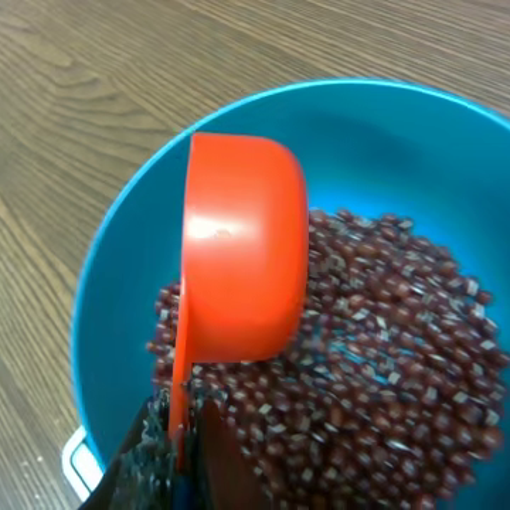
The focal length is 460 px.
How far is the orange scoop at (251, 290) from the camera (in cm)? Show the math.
Actual span ≈ 2.9 cm
Edge pixels: (181, 285), (304, 294)
Span in the image = sqrt((304 - 181)^2 + (294 - 285)^2) = 123 px
Depth = focal length * actual span / span in the image = 460 * 2.9 / 123 = 10.8 cm
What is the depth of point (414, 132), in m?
0.165
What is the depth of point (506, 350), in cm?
16.2
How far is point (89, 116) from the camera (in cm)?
35.8
